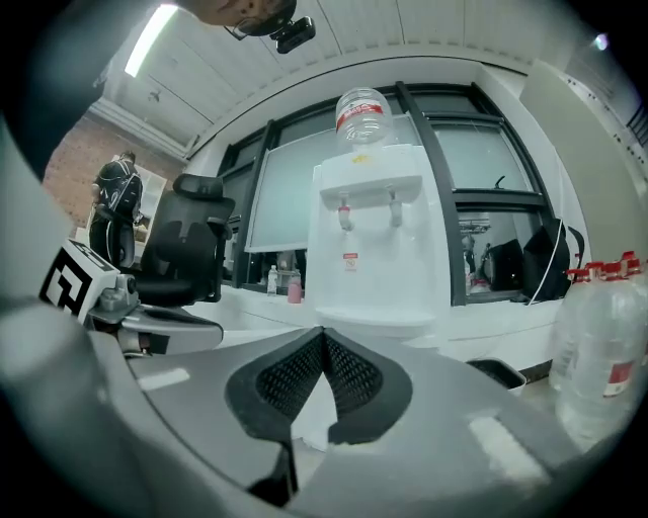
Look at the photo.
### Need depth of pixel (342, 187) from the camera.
Close to 34.5 cm.

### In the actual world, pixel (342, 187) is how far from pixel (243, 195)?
About 170.9 cm apart.

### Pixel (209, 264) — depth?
Somewhere near 71.8 cm.

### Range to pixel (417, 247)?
Maybe 28.4 cm.

